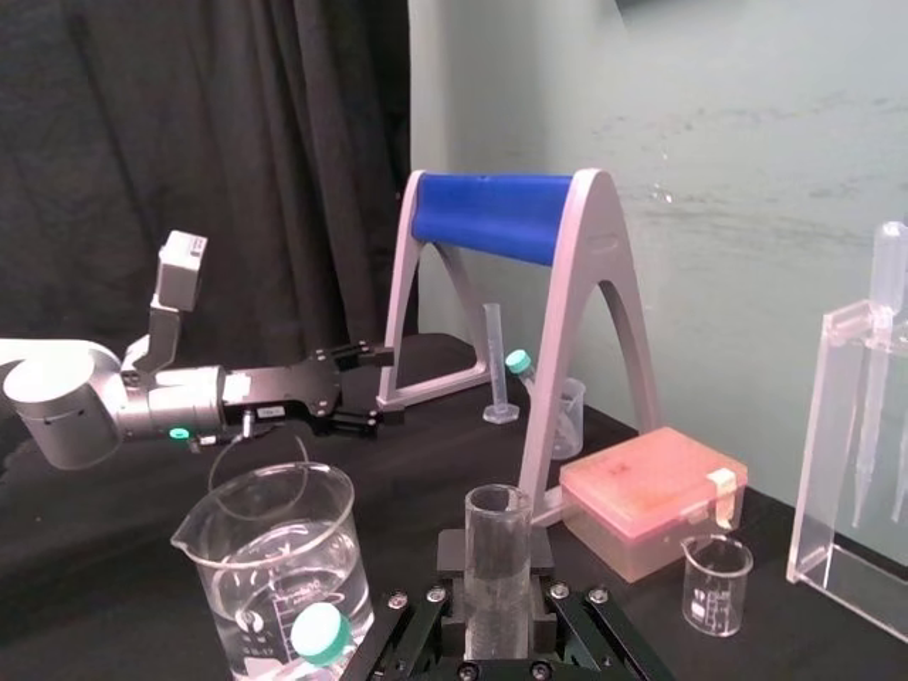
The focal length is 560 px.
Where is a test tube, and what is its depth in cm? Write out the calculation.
Position in the image: (500, 412)
Opposite edges: (500, 309), (500, 423)
Apparent size = 423 - 309 = 114 px
Physical size ≈ 12.9 cm
Distance from the camera = focal length · physical size / apparent size = 560 · 12.9 / 114 = 63.4 cm
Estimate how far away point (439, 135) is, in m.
1.343
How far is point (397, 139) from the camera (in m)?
1.208
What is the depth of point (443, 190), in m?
0.581
